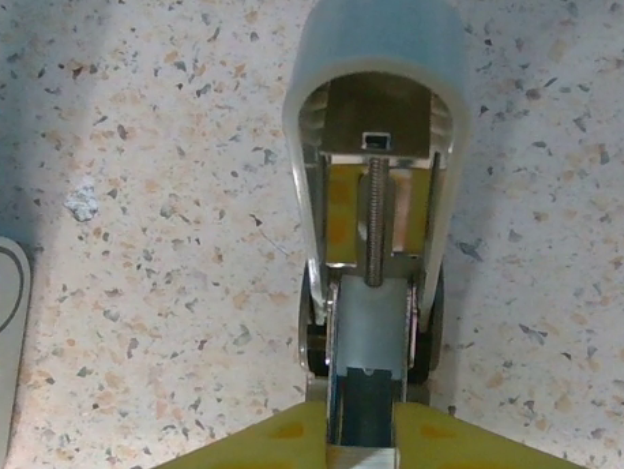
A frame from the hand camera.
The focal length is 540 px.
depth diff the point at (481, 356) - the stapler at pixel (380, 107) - 2.0 inches
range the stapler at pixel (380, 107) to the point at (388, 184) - 0.5 inches
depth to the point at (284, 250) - 5.0 inches
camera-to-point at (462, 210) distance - 4.8 inches
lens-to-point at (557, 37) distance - 4.6 inches
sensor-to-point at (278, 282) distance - 5.0 inches
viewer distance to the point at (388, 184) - 3.1 inches
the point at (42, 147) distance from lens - 5.3 inches
